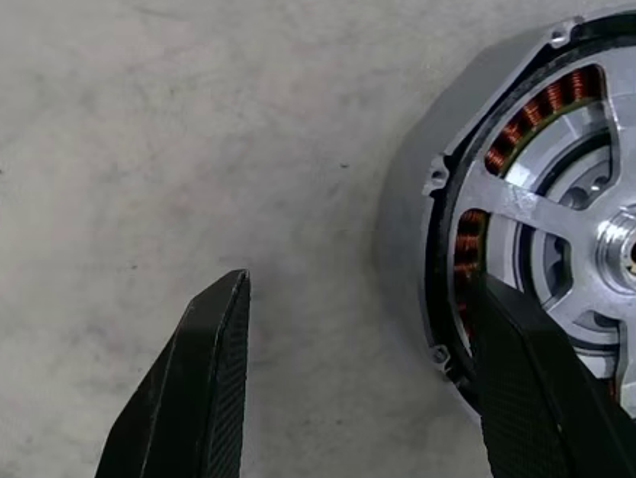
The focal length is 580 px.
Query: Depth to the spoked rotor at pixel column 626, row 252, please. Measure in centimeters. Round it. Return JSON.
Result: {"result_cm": 10}
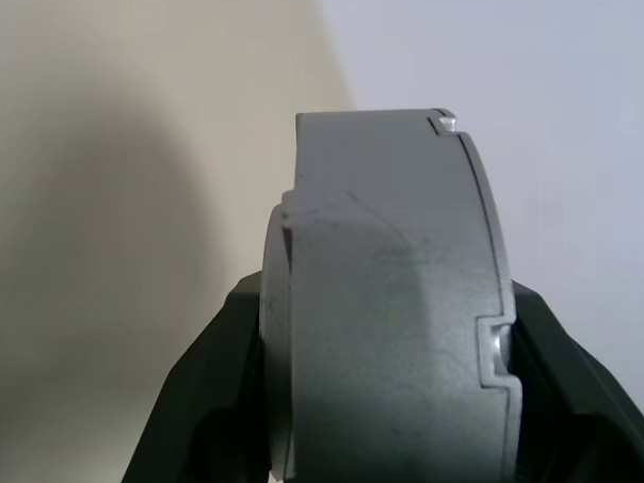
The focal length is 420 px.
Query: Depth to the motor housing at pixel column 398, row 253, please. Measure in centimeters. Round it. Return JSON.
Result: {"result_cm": 6}
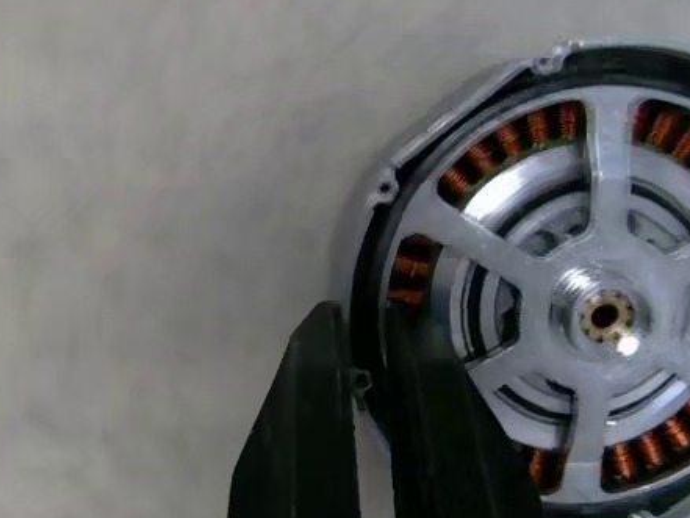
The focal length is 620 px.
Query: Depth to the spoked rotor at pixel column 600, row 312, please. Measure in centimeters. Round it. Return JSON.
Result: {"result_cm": 10}
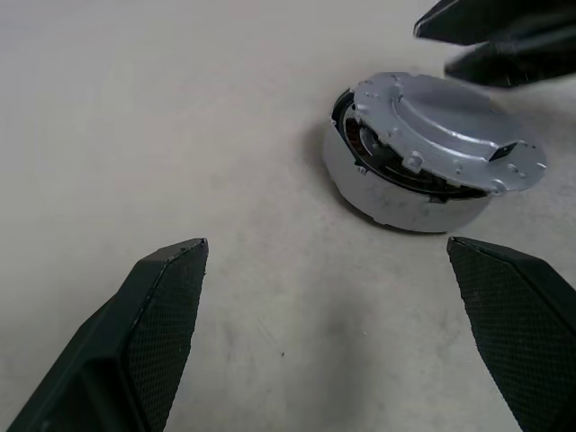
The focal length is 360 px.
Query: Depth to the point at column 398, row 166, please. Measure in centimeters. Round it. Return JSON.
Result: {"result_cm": 16}
